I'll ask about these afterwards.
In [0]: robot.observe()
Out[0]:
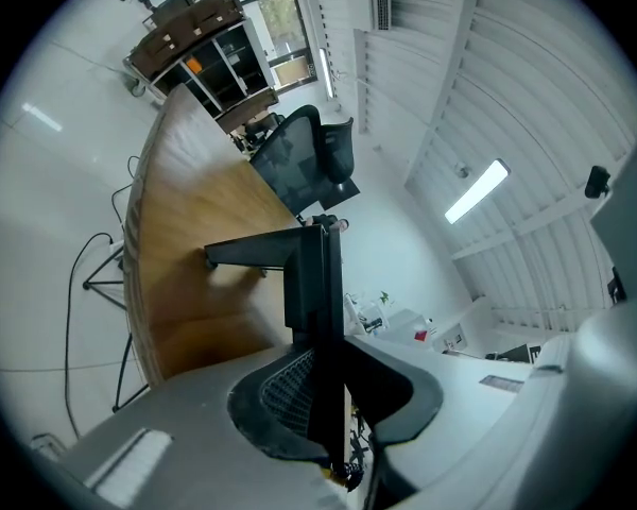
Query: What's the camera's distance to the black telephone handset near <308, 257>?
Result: ~102 mm
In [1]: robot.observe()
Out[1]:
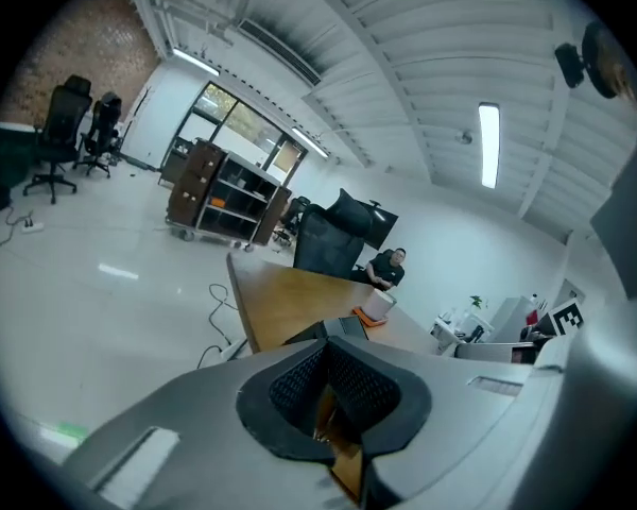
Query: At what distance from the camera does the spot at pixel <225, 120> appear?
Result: ~2661 mm
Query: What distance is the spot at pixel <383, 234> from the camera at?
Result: ~2462 mm
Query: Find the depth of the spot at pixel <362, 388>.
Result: ~72 mm
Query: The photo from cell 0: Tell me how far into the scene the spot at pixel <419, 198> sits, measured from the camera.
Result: ~2506 mm
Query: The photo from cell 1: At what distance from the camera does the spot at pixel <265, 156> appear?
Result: ~3516 mm
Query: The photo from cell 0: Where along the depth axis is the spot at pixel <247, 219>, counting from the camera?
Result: ~228 mm
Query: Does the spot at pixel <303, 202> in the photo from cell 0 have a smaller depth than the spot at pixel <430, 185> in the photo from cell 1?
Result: yes
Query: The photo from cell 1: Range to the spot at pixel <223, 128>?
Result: ~2722 mm
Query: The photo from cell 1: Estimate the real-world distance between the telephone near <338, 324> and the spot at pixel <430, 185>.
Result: ~3132 mm
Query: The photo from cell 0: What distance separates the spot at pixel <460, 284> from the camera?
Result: ~2131 mm
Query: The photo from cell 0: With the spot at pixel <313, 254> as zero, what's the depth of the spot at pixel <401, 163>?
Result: ~2365 mm
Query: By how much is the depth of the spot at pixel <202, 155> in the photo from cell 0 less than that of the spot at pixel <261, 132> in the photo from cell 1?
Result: 3010 mm
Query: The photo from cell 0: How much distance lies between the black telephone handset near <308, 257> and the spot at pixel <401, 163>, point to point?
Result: ~3270 mm
